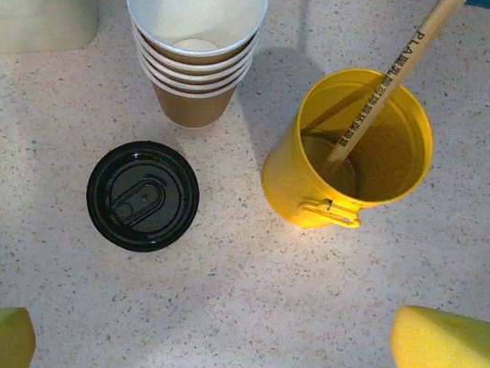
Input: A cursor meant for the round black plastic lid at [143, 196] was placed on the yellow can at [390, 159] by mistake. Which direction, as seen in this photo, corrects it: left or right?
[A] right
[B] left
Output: [B]
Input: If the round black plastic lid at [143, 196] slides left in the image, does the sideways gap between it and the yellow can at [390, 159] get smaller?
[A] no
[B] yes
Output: [A]
